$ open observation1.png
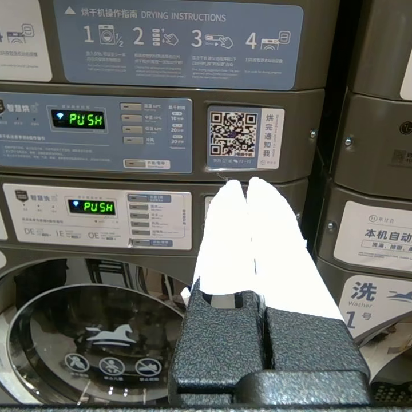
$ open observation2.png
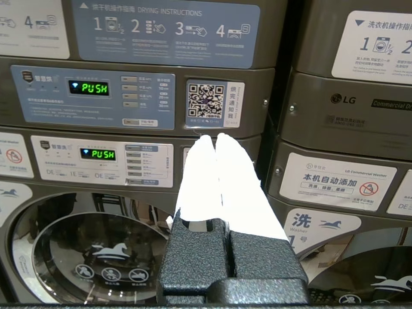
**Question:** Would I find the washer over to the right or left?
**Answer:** left

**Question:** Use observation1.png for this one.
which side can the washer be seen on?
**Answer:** left

